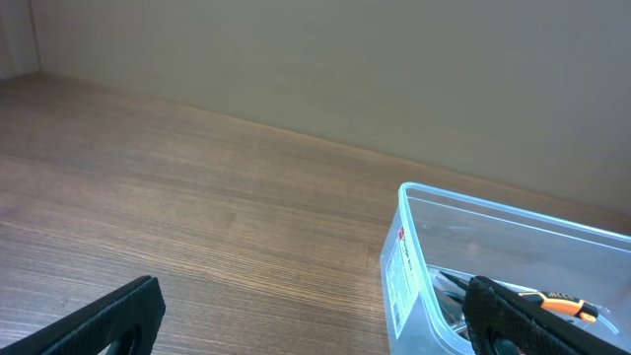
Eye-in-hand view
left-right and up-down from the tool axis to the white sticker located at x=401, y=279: 7.1 centimetres right, 11.9 centimetres down
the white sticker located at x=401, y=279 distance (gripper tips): 19.0 centimetres
